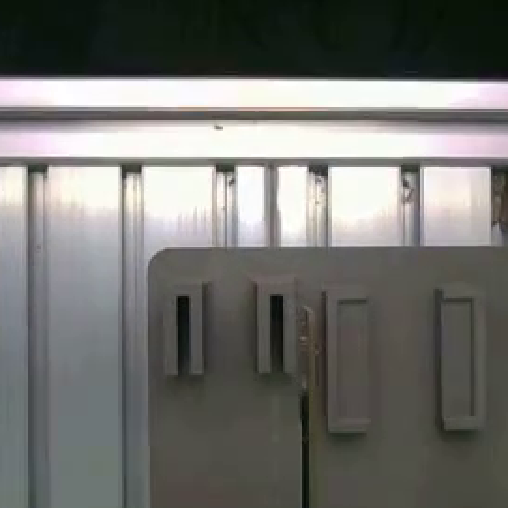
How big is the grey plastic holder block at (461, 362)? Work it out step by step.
Physical span ~ 5.9 cm
Edges: (460, 285), (463, 430)
Span in the image = sqrt((463 - 460)**2 + (430 - 285)**2) = 145 px
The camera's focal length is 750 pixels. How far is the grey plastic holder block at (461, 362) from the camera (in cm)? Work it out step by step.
Depth = focal length * physical span / span in the image = 750 * 5.9 / 145 = 30.5 cm
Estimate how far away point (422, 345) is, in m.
0.312
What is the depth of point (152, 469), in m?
0.309
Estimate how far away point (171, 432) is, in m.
0.309
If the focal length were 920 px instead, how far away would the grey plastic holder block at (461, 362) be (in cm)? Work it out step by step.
Depth = focal length * physical span / span in the image = 920 * 5.9 / 145 = 37.4 cm
